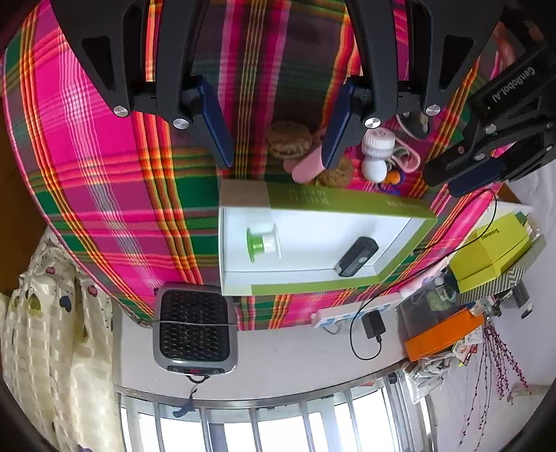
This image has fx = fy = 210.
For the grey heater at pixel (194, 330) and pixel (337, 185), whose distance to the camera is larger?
the grey heater at pixel (194, 330)

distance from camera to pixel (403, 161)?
0.165 metres

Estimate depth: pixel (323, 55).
0.110 metres

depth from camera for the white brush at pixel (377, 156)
0.147 metres

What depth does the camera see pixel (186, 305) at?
0.248 metres

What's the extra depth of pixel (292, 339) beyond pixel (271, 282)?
0.280 metres

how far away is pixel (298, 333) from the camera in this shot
0.559 metres

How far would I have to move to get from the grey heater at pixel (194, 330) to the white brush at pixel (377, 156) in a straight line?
0.279 metres

